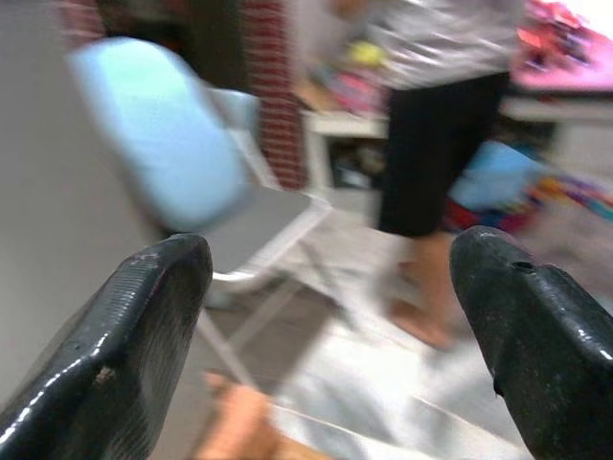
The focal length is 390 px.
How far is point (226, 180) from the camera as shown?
37.96 inches

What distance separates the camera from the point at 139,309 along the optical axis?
0.208 feet

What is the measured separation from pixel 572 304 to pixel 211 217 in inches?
36.11

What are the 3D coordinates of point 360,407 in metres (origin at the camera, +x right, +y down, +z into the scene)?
(0.130, 0.447, 0.977)

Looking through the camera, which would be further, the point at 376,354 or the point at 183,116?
the point at 376,354

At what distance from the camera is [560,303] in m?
0.065

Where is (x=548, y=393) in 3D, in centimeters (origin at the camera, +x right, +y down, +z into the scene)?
(4.0, 2.8, 6.5)

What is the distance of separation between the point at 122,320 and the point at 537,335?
7.0cm

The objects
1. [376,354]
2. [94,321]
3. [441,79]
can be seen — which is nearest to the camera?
[94,321]

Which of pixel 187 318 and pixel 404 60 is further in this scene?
pixel 404 60

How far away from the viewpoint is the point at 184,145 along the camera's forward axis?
0.890m

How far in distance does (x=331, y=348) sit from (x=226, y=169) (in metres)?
0.592

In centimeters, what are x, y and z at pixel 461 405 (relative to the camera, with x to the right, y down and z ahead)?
(37.7, 43.6, 96.1)

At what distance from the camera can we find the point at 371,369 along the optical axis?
106.7 cm

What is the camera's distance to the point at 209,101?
3.180ft

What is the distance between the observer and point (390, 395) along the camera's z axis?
999mm

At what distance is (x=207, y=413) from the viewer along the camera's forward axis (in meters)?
0.810

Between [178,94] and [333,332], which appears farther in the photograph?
[333,332]

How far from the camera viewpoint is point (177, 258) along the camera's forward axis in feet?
0.259

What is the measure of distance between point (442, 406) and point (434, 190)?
0.536 meters

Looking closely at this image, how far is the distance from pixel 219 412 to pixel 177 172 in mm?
531

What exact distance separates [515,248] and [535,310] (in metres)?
0.019

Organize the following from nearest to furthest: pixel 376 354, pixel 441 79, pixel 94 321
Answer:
pixel 94 321, pixel 441 79, pixel 376 354
